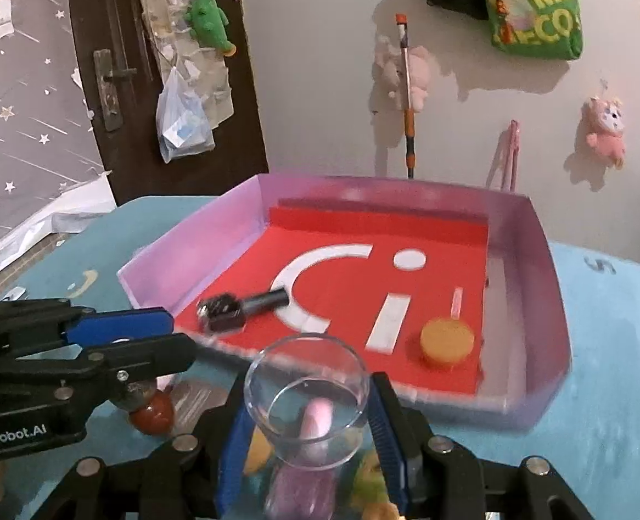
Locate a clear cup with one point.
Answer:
(310, 426)

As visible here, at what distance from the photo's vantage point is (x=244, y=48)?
1.228 meters

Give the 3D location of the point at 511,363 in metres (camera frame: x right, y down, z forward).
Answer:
(0.139, 0.071, 0.207)

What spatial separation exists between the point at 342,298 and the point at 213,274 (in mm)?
142

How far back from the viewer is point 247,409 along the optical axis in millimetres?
91

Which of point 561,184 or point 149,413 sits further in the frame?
point 561,184

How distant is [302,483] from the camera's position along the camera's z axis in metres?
0.140

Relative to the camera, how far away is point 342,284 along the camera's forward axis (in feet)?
1.007

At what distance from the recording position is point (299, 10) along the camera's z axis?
1.081 meters

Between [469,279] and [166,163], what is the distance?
40.62 inches

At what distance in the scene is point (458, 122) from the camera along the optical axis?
1.095 metres

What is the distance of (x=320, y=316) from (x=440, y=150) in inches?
44.13

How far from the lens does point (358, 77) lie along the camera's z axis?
116.6 cm

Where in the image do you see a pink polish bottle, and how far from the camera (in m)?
[299,496], 0.134 m

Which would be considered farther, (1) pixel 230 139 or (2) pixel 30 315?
(1) pixel 230 139

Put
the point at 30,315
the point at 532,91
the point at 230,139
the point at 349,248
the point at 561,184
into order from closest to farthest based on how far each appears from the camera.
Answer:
the point at 30,315 < the point at 349,248 < the point at 532,91 < the point at 561,184 < the point at 230,139

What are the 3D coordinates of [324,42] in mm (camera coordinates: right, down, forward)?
(24, -862, 1130)

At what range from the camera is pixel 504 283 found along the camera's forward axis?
282 mm

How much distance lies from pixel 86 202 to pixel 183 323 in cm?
66.8
